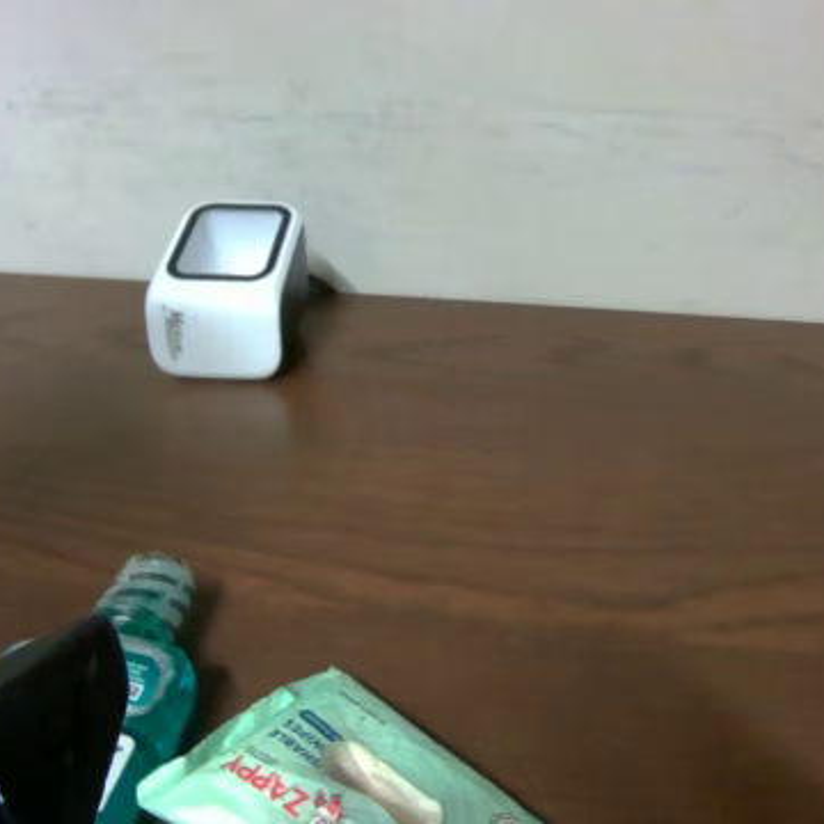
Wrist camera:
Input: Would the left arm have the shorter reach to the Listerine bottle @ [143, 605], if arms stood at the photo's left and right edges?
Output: yes
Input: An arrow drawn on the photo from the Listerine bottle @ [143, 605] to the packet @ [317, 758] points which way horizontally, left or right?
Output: right
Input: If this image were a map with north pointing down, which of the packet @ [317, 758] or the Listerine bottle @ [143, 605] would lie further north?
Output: the packet
